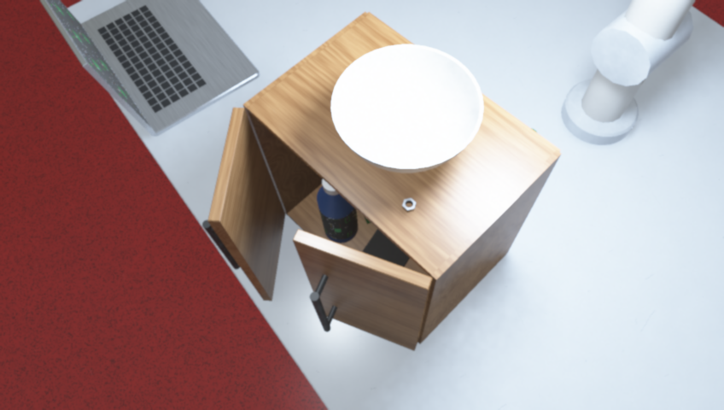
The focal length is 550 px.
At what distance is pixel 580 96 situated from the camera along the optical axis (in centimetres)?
97.5

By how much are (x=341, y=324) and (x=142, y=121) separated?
499mm

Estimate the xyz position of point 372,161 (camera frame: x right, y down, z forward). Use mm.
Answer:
(11, -44, 553)

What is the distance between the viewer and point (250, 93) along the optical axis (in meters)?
1.053

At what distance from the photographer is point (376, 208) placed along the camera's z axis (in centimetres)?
59.4

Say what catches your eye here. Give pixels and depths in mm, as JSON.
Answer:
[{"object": "bowl", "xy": [406, 108], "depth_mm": 646}, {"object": "bottle", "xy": [336, 214], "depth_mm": 802}, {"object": "laptop", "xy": [157, 57], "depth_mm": 1085}]

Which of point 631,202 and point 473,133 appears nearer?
point 473,133

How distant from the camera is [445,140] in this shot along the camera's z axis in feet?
2.026

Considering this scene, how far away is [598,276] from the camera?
0.865m

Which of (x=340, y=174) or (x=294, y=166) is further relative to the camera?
(x=294, y=166)

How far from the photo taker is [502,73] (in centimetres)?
105.0

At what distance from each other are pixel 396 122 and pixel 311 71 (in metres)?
0.132

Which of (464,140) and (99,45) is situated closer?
(464,140)

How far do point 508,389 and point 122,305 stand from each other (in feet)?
4.329

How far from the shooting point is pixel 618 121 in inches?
37.37

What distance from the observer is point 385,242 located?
0.889m

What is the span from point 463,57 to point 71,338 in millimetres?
1413

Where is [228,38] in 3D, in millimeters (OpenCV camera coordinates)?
(-268, -333, 1101)
